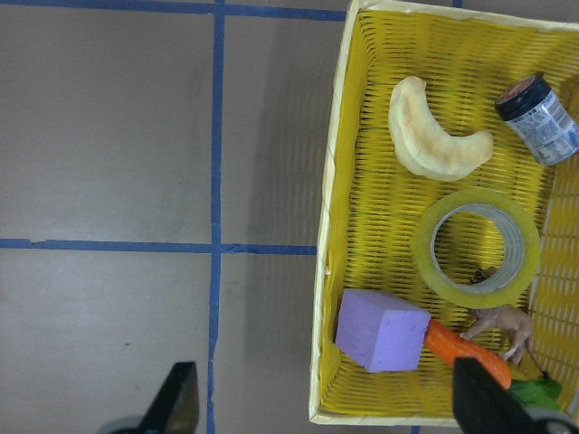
### If a marble started at the tape and rolled straight toward the right edge of the photo, would it cross the photo's centre line?
no

### For the tape to be deleted by the crop, which half of the frame should be trimmed off, left or right?
right

